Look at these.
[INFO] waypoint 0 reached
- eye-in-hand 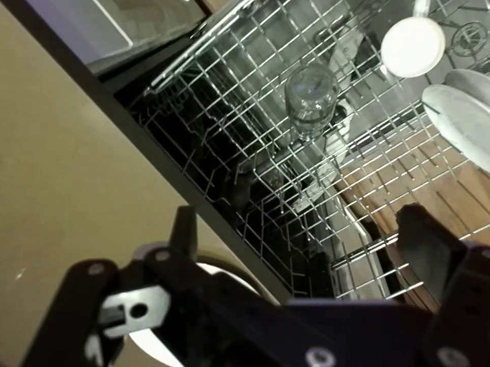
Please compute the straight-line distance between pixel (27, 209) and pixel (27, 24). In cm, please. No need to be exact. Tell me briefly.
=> About 21 centimetres.
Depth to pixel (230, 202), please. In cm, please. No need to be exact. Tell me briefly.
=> Approximately 68 centimetres.
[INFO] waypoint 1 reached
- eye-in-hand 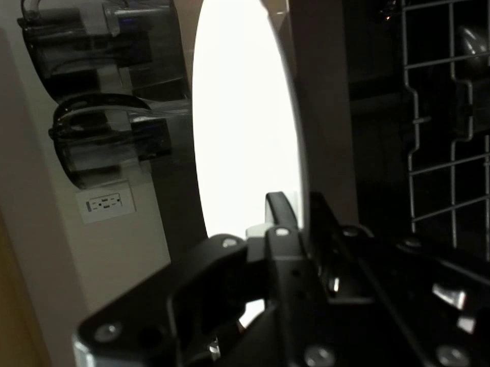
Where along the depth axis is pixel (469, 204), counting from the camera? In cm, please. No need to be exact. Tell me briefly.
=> Roughly 46 centimetres.
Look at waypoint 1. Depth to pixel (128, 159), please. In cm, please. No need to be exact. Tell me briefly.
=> 72 centimetres from the camera.
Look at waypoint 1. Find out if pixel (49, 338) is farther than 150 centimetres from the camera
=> no
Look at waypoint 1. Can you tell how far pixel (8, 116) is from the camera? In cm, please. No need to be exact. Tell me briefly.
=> 77 centimetres.
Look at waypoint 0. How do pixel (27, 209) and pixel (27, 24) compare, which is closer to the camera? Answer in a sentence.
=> That would be pixel (27, 24).
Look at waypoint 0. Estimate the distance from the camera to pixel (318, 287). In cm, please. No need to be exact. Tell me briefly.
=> Somewhere near 76 centimetres.
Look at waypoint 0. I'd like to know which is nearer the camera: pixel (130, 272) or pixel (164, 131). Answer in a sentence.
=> Pretty sure it's pixel (130, 272).
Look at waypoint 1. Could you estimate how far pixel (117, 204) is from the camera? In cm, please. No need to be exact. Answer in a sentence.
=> It's about 87 centimetres away.
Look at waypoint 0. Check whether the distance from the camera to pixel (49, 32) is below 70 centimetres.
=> yes
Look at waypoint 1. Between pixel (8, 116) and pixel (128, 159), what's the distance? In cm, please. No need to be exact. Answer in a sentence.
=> My estimate is 29 centimetres.
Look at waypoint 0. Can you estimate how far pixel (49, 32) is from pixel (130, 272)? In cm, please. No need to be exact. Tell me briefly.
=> approx 38 centimetres
